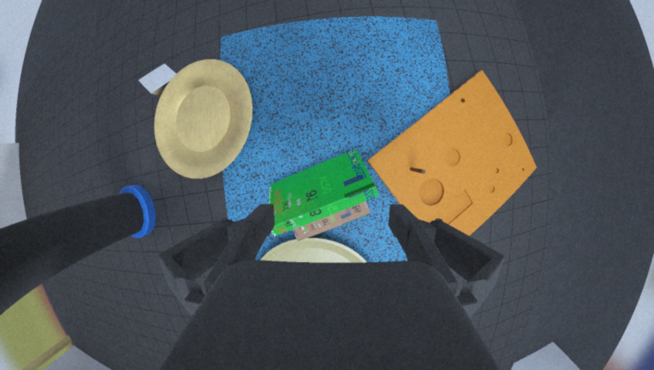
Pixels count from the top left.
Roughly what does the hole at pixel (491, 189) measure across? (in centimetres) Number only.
1.1
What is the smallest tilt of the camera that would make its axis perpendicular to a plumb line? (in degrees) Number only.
82
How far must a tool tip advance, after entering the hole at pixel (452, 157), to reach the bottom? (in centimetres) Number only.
0.4
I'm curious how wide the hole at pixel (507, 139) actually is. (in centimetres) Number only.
1.9
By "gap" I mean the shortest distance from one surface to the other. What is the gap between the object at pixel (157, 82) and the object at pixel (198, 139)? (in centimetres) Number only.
0.4
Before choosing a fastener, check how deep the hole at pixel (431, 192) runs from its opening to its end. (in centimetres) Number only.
0.7
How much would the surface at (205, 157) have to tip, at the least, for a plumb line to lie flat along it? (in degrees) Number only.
67
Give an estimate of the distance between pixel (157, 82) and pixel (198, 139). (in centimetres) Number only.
11.9
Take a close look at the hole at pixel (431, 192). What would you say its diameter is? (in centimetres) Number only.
3.5
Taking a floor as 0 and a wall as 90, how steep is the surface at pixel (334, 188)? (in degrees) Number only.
57
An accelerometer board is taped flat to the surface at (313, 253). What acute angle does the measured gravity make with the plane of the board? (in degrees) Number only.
90
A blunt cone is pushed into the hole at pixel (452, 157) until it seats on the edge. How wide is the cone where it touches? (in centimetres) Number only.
2.3
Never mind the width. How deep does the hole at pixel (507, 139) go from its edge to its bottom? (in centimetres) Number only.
0.4
